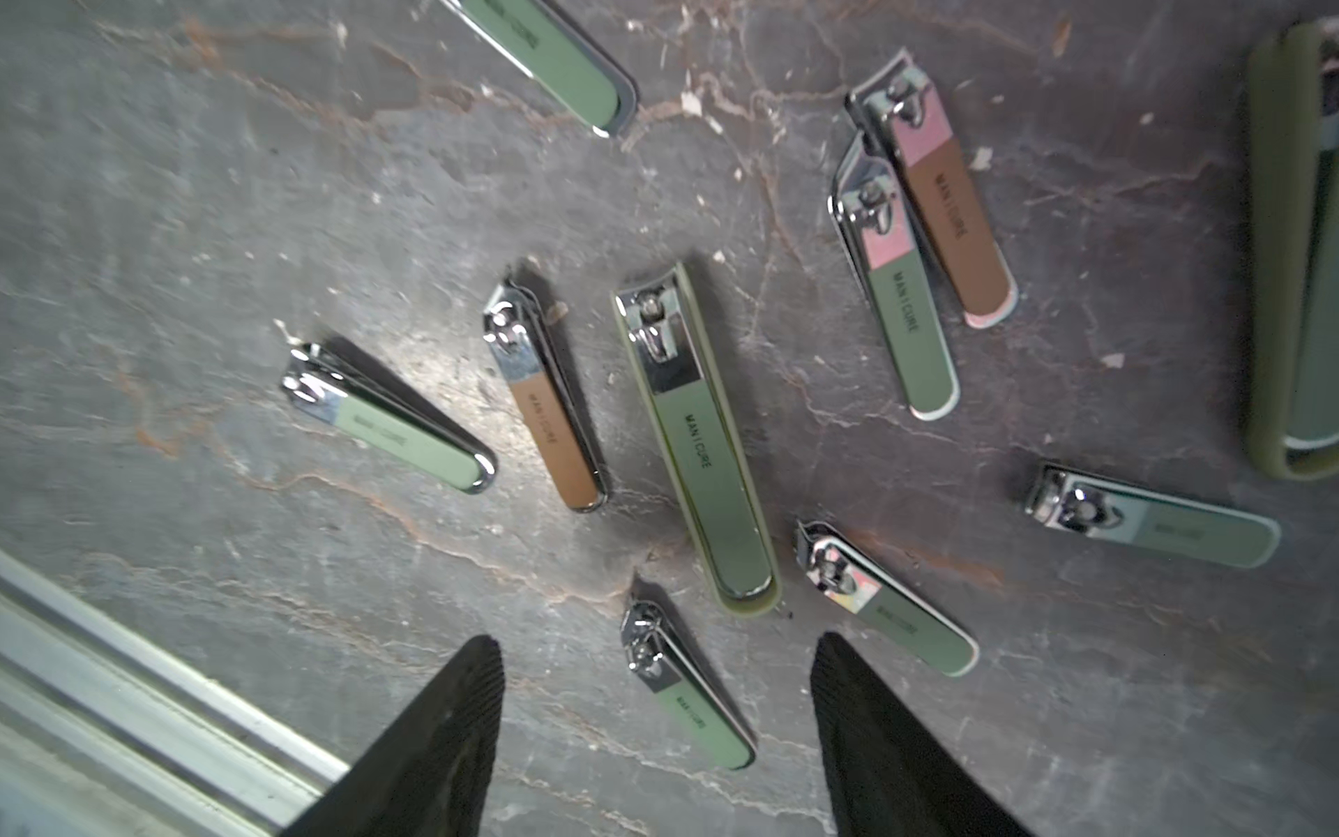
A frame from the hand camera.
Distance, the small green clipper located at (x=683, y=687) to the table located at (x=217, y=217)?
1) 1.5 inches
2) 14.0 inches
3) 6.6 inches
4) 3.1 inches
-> 3) 6.6 inches
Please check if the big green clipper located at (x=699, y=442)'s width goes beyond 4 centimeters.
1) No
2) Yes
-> 1) No
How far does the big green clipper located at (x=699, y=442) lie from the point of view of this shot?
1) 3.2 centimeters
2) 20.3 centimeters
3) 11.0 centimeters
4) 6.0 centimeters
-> 3) 11.0 centimeters
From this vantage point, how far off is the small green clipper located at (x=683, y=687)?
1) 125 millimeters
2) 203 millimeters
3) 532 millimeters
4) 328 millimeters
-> 1) 125 millimeters
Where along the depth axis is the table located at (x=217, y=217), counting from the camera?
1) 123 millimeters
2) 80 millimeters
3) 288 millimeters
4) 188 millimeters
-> 1) 123 millimeters
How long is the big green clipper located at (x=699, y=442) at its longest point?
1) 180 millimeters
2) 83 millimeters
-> 2) 83 millimeters
